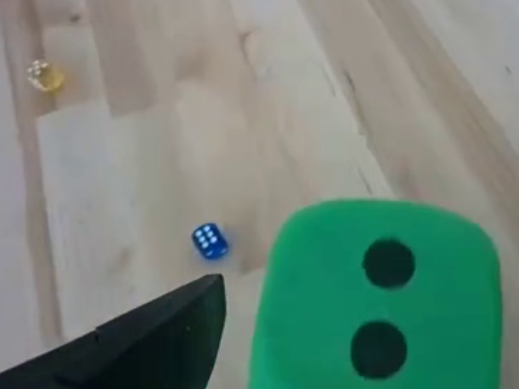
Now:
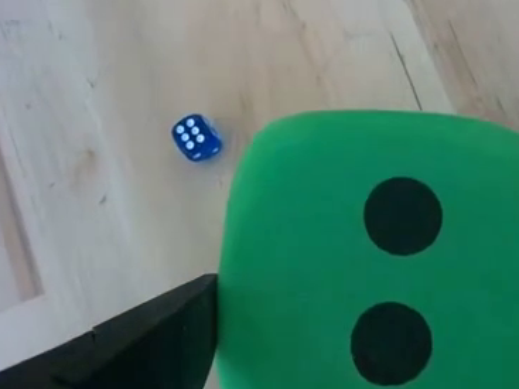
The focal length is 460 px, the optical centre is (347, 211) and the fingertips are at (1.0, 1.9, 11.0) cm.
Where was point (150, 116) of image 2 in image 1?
[174, 224]
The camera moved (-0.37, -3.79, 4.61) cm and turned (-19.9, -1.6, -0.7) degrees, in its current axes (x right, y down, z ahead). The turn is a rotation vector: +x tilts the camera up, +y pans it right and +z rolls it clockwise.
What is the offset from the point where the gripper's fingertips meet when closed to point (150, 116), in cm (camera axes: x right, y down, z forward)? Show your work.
Same point in image 1: (174, 224)
Lens distortion: small
Corrected for the turn = (174, 224) rotated by (19.9, 1.6, 0.7) degrees = (181, 58)
Shift in y = 58 - 116 = -58 px
Pixels from centre = 58 - 211 = -153 px
Depth = (focal length * move down - pixels from centre * move ahead) / shift = (460 * (-3.79) - (-153) * 4.61) / (-58) = (-1743.4 - (-705.33)) / (-58) = -1038.07 / (-58) = 17.9 cm
Right of the camera = (x - centre x) * depth / focal length = (150 - 347) * 17.9 / 460 = -7.7 cm
Down from the camera = (y - centre y) * depth / focal length = (116 - 211) * 17.9 / 460 = -3.7 cm
Offset = (right, down, depth) - fingertips = (-7.7, -3.7, 17.9) - (1.0, 1.9, 11.0) = (-8.7, -5.6, 6.9) cm
Between the fingers? no
